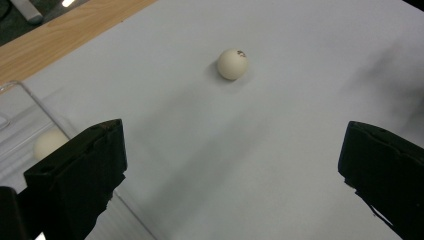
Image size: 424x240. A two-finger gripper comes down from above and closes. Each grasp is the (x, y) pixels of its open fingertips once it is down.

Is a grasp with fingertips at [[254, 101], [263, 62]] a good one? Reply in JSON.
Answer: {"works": false, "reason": "misses"}

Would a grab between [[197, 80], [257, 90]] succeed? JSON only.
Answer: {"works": false, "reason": "slips"}

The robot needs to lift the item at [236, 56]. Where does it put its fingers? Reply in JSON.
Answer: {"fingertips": [[202, 62], [259, 79]]}

